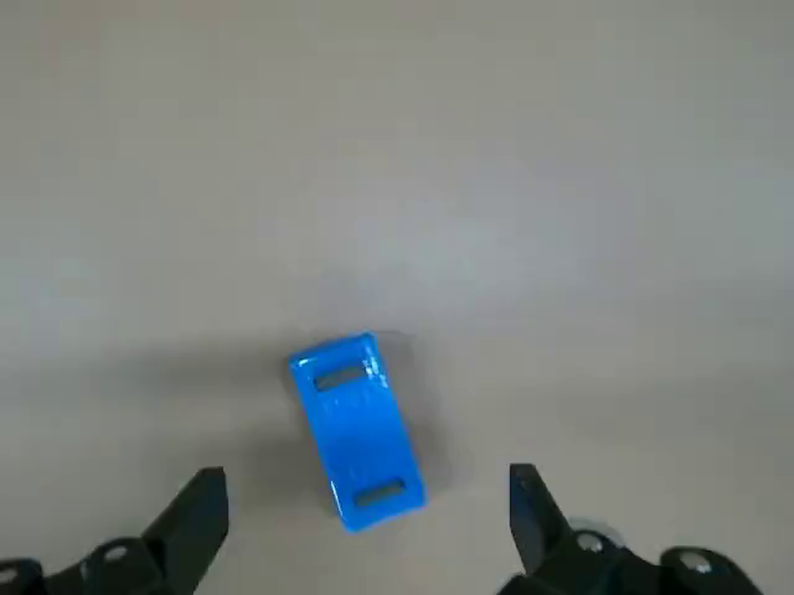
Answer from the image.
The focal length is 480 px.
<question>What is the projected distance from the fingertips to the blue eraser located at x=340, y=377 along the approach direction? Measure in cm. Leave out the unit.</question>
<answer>13.9</answer>
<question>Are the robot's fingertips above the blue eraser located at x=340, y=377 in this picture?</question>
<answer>No.</answer>
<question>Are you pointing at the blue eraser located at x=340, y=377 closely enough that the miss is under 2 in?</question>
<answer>Yes.</answer>
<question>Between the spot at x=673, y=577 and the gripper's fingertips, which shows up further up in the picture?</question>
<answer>The gripper's fingertips.</answer>
